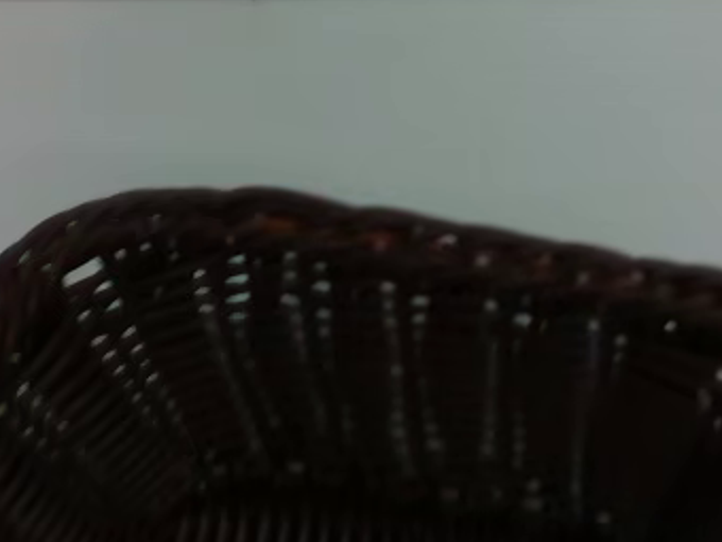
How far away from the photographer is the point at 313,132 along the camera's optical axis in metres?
0.43

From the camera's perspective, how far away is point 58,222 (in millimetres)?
301

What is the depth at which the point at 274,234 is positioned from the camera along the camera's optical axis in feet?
0.95

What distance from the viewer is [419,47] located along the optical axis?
0.45m

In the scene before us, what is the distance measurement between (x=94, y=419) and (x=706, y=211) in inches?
7.58

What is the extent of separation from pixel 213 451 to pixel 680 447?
0.12 m

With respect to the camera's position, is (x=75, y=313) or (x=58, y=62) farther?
(x=58, y=62)

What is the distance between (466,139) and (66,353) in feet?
0.55

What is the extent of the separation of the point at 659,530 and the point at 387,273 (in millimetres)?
97

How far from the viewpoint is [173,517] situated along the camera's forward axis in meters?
0.35

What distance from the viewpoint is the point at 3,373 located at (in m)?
0.29

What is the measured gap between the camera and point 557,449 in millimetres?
316

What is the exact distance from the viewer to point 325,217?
290 millimetres

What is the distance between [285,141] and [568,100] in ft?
0.31

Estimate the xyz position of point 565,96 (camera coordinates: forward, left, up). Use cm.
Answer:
(42.7, -6.9, 5.8)

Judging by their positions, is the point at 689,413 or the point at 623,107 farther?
the point at 623,107

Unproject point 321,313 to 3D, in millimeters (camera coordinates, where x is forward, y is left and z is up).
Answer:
(304, 9, -10)

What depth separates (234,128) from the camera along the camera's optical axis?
1.437ft

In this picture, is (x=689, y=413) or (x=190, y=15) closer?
(x=689, y=413)

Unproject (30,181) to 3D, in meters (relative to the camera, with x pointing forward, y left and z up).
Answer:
(0.436, 0.111, 0.030)
